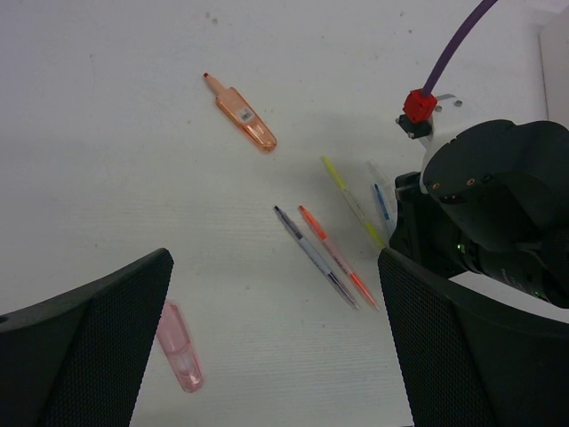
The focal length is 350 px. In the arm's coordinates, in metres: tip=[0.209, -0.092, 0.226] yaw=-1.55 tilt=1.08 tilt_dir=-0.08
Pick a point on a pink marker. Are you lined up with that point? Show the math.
Pink marker: pixel (180, 350)
Where the gripper would land, going straight down: (237, 287)
Gap right in the image ≈ -0.053 m
Gap up in the image ≈ -0.059 m
Image right, in the arm's axes = (cos(yaw), sin(yaw)) = (cos(-1.55), sin(-1.55)) = (0.021, -1.000)
Image up, in the arm's axes = (-sin(yaw), cos(yaw)) = (1.000, 0.021)
Move = gap right × image right + gap up × image up = -0.053 × (0.021, -1.000) + (-0.059) × (1.000, 0.021) = (-0.060, 0.052) m
Goal = tip + move = (0.209, -0.092) + (-0.060, 0.052) = (0.149, -0.040) m
Length of the move = √((-0.060)² + 0.052²) = 0.079 m
Lined up (within 0.02 m)? 0.079 ≥ 0.02, so no
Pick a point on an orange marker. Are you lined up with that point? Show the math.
Orange marker: pixel (242, 115)
Where the gripper would land, going straight down: (237, 287)
Gap right in the image ≈ -0.002 m
Gap up in the image ≈ 0.184 m
Image right, in the arm's axes = (cos(yaw), sin(yaw)) = (cos(-1.55), sin(-1.55)) = (0.021, -1.000)
Image up, in the arm's axes = (-sin(yaw), cos(yaw)) = (1.000, 0.021)
Move = gap right × image right + gap up × image up = -0.002 × (0.021, -1.000) + 0.184 × (1.000, 0.021) = (0.184, 0.006) m
Goal = tip + move = (0.209, -0.092) + (0.184, 0.006) = (0.393, -0.086) m
Length of the move = √(0.184² + 0.006²) = 0.184 m
Lined up (within 0.02 m)? 0.184 ≥ 0.02, so no
